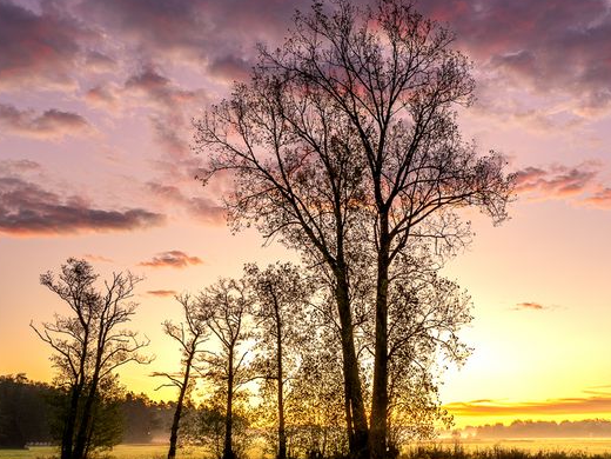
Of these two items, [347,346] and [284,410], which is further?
[284,410]

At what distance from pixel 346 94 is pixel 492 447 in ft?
67.0

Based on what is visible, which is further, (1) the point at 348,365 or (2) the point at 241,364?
(2) the point at 241,364

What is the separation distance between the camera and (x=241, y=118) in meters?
29.8

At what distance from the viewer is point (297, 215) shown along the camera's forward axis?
29.1 meters

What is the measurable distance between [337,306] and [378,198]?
5.61 meters

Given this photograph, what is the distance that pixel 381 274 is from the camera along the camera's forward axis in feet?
89.4

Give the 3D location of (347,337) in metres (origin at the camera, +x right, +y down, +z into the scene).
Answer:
(2.05, 4.95, 27.38)

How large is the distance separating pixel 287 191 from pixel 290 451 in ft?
45.3

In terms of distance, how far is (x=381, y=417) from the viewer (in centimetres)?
2641

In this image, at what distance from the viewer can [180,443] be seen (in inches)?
1736

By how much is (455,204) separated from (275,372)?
18198 mm

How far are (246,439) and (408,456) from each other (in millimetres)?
14479

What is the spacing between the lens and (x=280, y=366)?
38.7 metres

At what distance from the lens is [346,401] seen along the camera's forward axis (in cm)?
2755

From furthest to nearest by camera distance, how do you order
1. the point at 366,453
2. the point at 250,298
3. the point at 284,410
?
the point at 250,298
the point at 284,410
the point at 366,453

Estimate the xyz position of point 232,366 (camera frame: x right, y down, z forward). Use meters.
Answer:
(-4.99, 9.54, 42.32)

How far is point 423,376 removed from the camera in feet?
89.0

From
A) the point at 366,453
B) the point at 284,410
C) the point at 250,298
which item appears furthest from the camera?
the point at 250,298

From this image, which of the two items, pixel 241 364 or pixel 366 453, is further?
pixel 241 364

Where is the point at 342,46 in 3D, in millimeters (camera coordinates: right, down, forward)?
(1968, -9368, 28765)

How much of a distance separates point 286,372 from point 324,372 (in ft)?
29.4

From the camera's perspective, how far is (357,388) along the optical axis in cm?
2719
